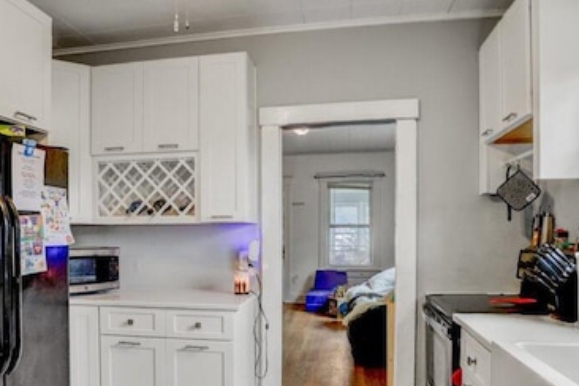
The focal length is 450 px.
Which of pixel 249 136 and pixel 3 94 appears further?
pixel 249 136

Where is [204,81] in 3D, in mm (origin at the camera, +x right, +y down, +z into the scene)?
(-534, -680, 2796)

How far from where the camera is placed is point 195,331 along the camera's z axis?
7.96 feet

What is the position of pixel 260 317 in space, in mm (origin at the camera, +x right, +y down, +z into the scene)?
(-203, 822, 2923)

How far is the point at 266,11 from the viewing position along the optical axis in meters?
2.83

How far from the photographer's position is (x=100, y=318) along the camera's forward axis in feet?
8.20

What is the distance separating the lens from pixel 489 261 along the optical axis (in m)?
2.87

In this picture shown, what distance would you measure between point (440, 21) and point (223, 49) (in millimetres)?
1383

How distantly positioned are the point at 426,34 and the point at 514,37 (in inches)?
30.0

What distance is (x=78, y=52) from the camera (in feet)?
10.6

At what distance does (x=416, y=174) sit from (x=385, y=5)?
3.36 feet

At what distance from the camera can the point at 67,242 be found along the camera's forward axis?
2.07m

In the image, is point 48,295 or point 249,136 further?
point 249,136

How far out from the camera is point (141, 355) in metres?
2.46

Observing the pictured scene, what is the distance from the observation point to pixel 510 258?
9.36ft

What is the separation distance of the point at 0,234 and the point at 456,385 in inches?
77.8

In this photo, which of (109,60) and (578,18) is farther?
(109,60)

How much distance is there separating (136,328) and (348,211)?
5361 mm

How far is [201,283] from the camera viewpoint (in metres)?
3.03

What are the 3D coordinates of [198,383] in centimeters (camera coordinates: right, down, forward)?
(-51, 106, 241)

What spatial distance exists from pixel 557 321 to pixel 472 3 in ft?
6.12
